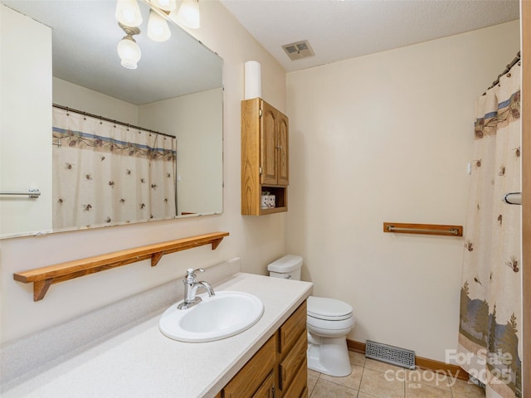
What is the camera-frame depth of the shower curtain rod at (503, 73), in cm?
134.2
